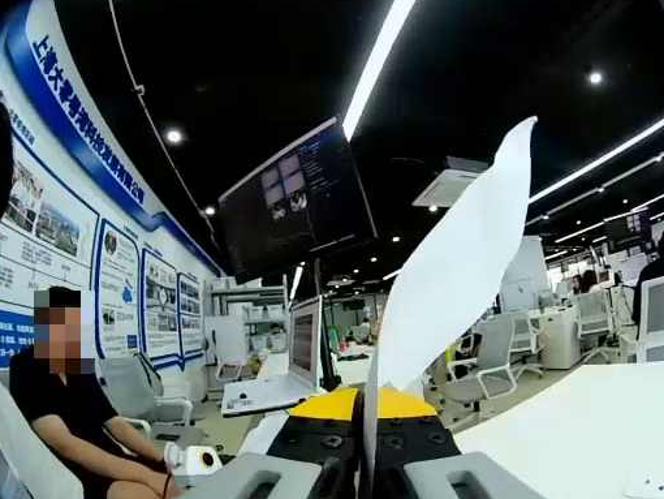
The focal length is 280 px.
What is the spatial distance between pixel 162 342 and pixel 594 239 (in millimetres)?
8665

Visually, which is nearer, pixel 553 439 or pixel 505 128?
pixel 553 439

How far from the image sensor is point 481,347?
1.986 m

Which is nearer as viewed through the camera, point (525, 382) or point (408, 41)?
point (408, 41)

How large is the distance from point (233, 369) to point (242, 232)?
3.507m

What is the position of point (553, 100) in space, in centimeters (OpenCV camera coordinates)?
(232.9, -169.7, 190.7)

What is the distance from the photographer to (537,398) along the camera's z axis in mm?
525

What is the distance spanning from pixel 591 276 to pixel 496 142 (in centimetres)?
216.2

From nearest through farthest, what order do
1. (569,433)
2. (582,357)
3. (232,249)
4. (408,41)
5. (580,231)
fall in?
1. (569,433)
2. (232,249)
3. (408,41)
4. (582,357)
5. (580,231)

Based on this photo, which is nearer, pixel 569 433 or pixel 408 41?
pixel 569 433

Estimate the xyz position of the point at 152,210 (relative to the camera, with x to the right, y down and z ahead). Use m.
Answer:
(-1.981, -0.451, 2.533)

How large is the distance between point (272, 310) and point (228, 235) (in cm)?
412.6

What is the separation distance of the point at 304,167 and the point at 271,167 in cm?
13.8

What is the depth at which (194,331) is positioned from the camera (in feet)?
11.820

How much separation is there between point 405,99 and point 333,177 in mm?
2142

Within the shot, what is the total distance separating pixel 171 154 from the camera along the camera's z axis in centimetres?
254.4

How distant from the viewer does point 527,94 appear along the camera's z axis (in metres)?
1.945

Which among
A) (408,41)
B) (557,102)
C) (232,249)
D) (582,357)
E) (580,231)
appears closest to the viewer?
(232,249)

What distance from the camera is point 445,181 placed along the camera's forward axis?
9.704ft

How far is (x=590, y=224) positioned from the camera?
4.398 m

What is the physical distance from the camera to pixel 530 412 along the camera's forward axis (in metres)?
0.460

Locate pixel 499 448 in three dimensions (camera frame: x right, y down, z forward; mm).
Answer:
(321, 396, 358)

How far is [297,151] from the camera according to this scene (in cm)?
77.1
